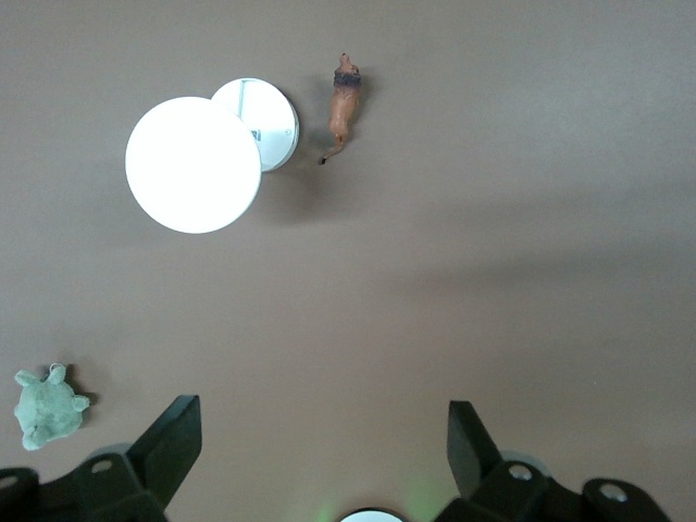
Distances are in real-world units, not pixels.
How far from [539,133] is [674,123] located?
18.0 centimetres

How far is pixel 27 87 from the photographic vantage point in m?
0.565

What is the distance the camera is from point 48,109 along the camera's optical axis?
571mm

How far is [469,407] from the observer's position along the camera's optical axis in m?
0.141

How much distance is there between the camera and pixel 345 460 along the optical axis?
67.4cm

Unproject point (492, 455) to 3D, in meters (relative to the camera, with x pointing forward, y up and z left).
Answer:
(0.116, -0.052, -0.039)

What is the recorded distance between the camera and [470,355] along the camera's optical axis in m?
0.634

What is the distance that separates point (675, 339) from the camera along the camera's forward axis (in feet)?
2.051

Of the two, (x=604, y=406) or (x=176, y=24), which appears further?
(x=604, y=406)

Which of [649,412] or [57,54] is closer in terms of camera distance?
[57,54]

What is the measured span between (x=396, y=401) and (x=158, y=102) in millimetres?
551

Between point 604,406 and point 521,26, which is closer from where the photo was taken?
point 521,26

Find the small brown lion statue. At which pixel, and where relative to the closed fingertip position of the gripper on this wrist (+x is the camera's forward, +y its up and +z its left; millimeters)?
[345,103], offset (345, 258, -3)

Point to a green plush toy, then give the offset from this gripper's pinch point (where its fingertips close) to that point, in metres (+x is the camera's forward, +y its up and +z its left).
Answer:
[47, 409], offset (0.463, -0.154, 0.446)

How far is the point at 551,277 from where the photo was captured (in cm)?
60.8

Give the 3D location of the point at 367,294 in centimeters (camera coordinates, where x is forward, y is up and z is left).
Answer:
(61.7, -4.2, -2.3)

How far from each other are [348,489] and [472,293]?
380 mm

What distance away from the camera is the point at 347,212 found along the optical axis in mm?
594

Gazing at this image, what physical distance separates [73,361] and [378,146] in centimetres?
56.8
